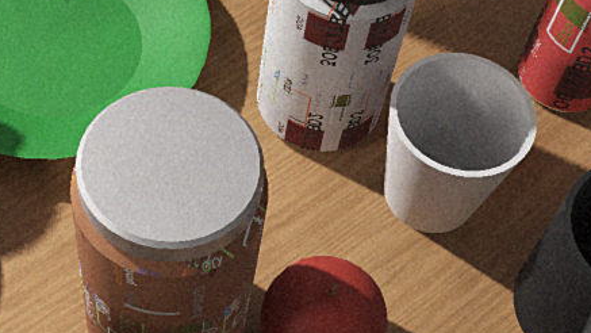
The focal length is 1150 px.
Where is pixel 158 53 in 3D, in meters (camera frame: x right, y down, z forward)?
(-0.076, -0.063, 0.638)

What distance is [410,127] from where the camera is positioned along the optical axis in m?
0.605

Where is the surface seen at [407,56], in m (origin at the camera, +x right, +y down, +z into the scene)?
(0.065, -0.064, 0.667)

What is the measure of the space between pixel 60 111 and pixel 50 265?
0.296 ft

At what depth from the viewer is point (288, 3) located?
0.535m

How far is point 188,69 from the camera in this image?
62.1 centimetres

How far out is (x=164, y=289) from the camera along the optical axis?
447 millimetres

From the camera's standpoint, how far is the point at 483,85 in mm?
583

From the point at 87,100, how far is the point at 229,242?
0.701 ft

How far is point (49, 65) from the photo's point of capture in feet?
2.074

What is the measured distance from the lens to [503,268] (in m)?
0.603

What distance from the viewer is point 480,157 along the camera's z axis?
0.609m
